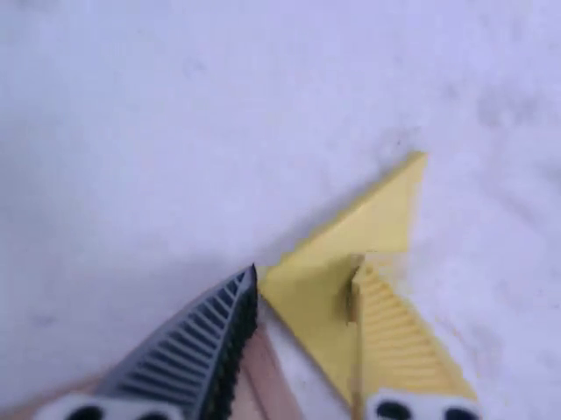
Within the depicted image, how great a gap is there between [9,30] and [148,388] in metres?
0.12

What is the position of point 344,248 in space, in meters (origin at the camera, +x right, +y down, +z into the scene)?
(0.020, 0.012, 0.123)

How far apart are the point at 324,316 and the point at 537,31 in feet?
0.35

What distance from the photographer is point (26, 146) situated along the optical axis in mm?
129

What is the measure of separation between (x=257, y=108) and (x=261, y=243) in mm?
43

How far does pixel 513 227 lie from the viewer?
126mm

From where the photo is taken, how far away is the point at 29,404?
0.14 meters

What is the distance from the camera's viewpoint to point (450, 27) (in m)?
0.12

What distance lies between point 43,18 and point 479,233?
15.2 cm

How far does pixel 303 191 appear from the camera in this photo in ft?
0.42

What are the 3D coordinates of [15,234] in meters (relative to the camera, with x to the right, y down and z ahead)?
(-0.089, 0.008, 0.133)

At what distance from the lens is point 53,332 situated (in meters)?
0.14

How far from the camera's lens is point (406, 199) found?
0.411 ft

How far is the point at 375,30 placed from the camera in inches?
4.68

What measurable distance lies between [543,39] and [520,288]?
77 mm

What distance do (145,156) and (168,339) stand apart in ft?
0.20

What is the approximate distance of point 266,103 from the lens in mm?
123

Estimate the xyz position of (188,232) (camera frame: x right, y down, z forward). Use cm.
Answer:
(-3.0, 0.7, 13.0)
